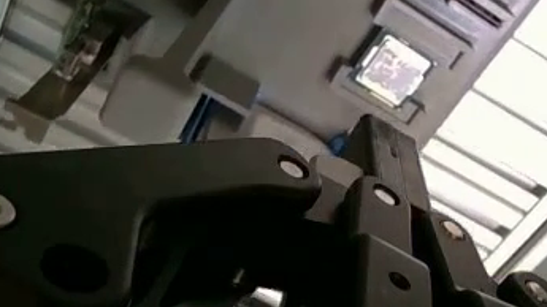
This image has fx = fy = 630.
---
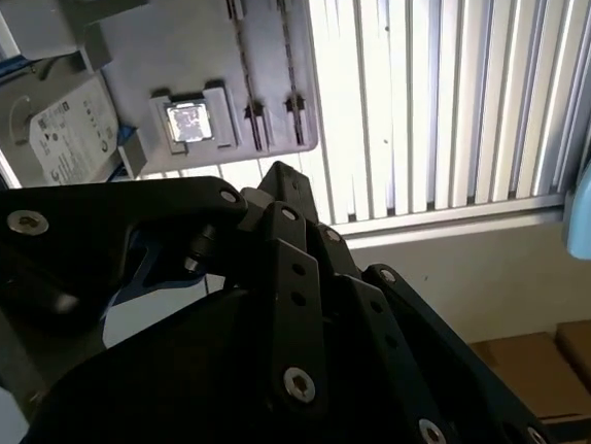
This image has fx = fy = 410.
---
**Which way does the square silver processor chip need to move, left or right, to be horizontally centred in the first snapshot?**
left

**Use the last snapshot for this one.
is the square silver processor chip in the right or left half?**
left

